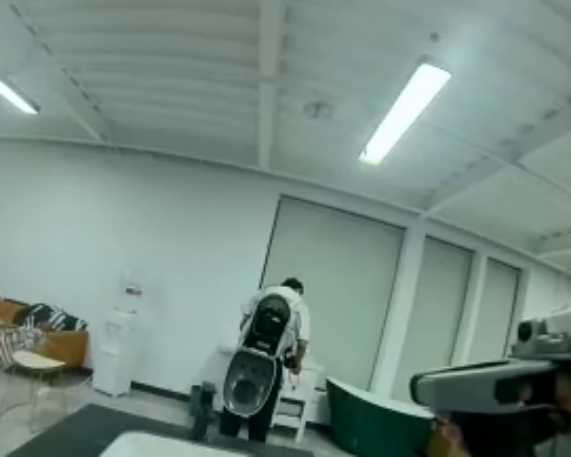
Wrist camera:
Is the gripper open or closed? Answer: It cannot be determined from this picture whether the gripper is open or closed.
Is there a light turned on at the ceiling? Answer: Yes, there is.
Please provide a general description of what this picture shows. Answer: The picture shows a tilted view of a white-walled room in which a person wearing a large device on the back stands near tall covered windows, with a dark green tub to the right and a seating area to the left.
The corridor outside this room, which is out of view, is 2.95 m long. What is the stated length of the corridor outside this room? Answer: 2.95 m
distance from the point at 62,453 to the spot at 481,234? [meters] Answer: roughly 4.47 m
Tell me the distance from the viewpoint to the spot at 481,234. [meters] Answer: roughly 3.76 m
